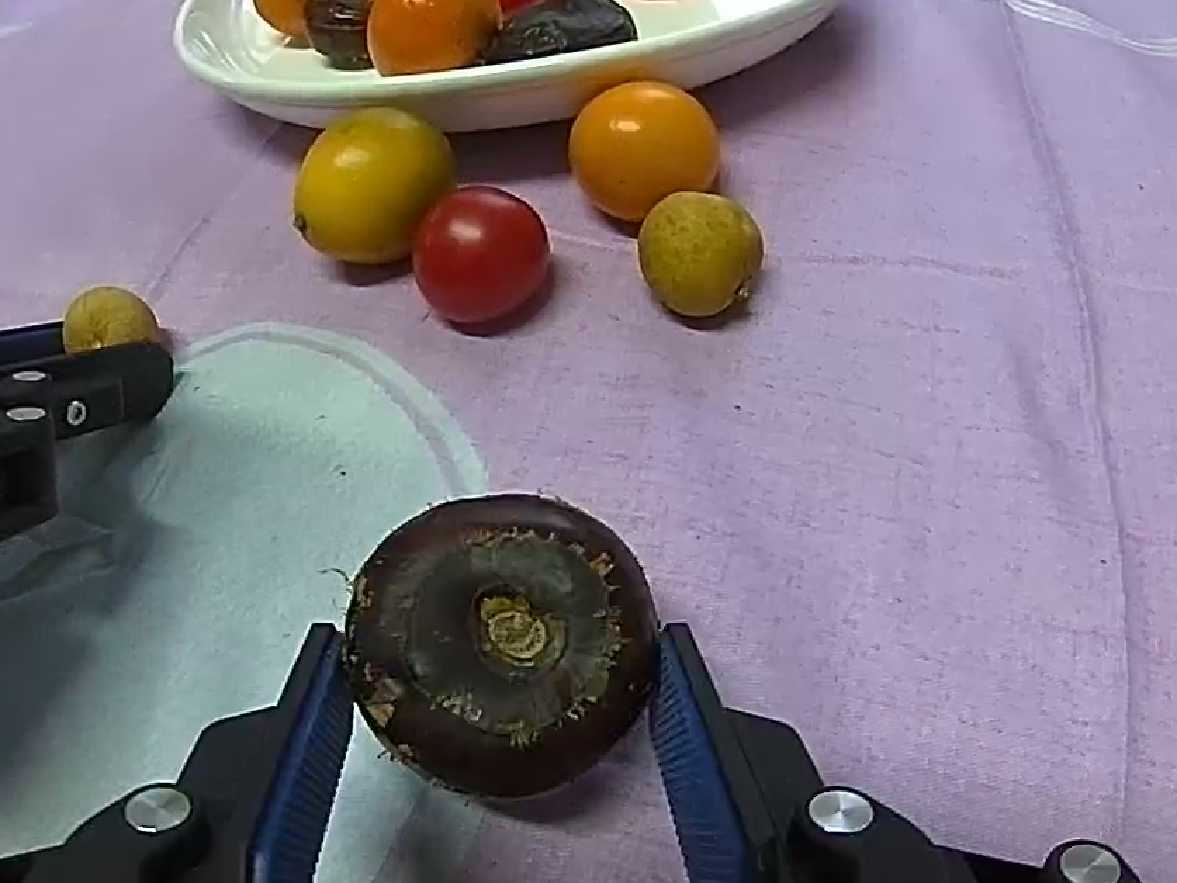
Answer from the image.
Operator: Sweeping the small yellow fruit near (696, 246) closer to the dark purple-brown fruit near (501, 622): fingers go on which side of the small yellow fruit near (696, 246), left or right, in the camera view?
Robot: Right
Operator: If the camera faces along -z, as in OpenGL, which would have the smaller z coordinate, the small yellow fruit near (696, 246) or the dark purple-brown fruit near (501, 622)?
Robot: The small yellow fruit
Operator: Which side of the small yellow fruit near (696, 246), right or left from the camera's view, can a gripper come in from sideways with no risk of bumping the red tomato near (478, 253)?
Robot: Right
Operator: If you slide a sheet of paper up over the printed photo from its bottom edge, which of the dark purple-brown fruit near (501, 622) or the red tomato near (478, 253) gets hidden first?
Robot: The dark purple-brown fruit
